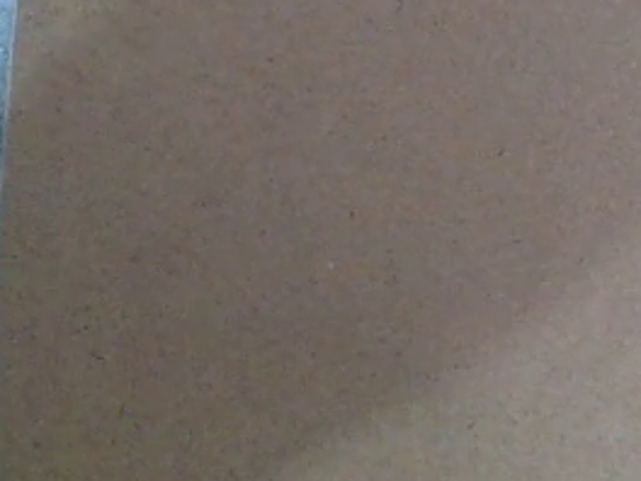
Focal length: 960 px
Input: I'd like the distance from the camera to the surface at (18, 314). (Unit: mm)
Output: Maybe 95 millimetres.
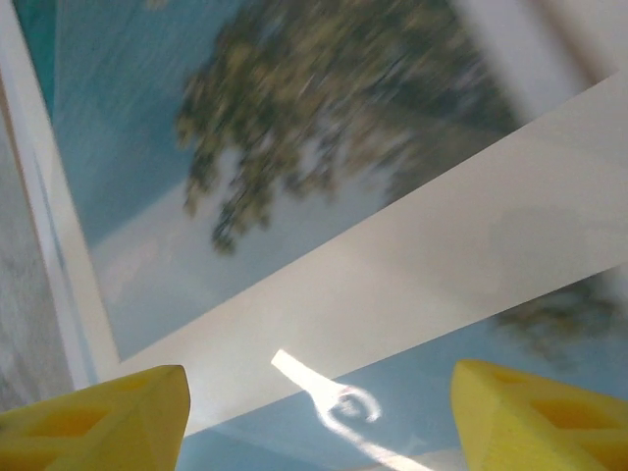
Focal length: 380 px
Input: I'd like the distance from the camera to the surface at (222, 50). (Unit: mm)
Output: Maybe 184 millimetres.
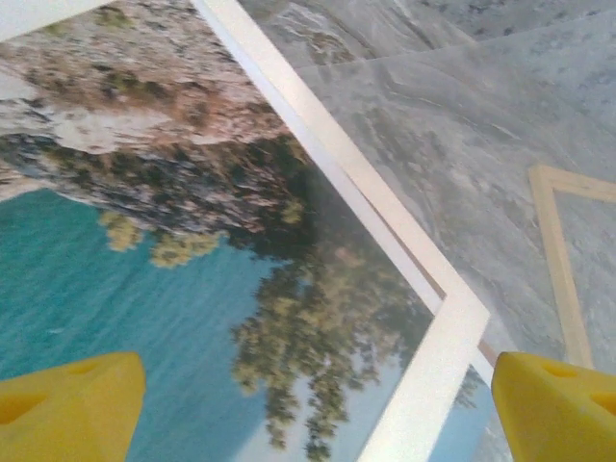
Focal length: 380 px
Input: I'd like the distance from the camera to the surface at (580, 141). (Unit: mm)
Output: Maybe 519 millimetres.
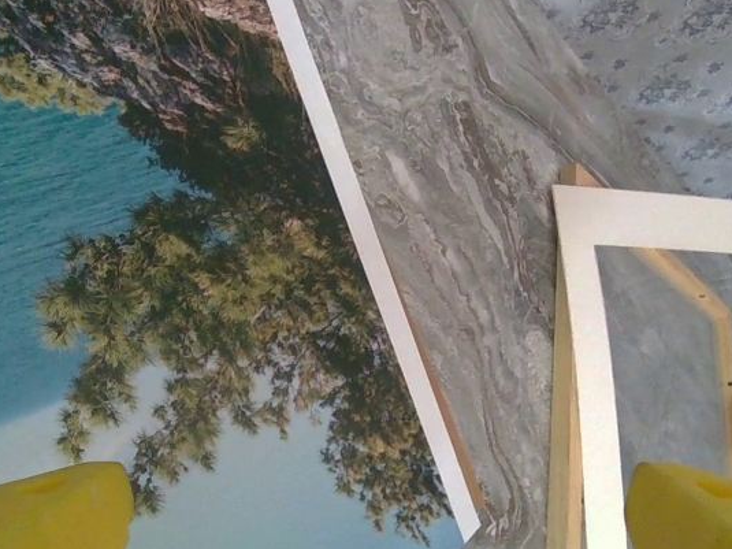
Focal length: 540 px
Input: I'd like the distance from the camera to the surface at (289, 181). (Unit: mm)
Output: Maybe 248 millimetres.
